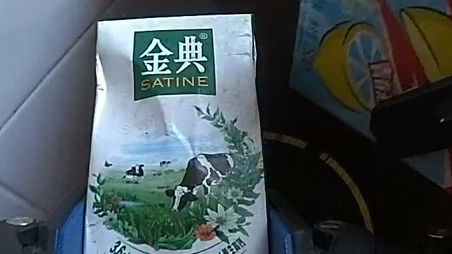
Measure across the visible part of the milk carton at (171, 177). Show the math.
Physical size ~ 4.9 cm
Edge pixels: (90, 180), (263, 175)
Size in pixels = sqrt((263 - 90)**2 + (180 - 175)**2) = 173 px
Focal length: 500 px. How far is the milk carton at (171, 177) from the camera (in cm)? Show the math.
Depth = focal length * physical size / size in pixels = 500 * 4.9 / 173 = 14.2 cm
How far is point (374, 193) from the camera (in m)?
0.42
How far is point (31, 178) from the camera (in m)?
0.35
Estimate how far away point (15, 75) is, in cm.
30.1
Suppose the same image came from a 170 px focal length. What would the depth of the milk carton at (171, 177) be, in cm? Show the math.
Depth = focal length * physical size / size in pixels = 170 * 4.9 / 173 = 4.8 cm
